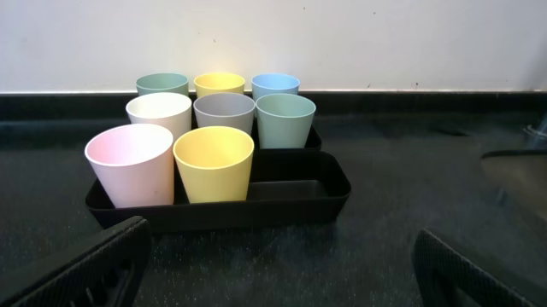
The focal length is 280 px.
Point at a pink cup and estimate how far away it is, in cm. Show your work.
Location: (128, 153)
Opposite edges: (127, 124), (133, 206)
Span in the image = sqrt((133 - 127)^2 + (206 - 124)^2) = 82 px
Real span: about 8.2 cm
Distance = focal length * real span / span in the image = 280 * 8.2 / 82 = 28.0 cm
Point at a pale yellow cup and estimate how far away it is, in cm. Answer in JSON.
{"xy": [214, 149], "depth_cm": 29.4}
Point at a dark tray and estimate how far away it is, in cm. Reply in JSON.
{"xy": [299, 186], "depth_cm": 34.6}
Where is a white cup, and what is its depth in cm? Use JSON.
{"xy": [169, 116], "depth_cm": 30.9}
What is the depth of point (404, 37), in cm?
47.6
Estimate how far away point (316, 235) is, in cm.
28.5
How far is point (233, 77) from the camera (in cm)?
43.4
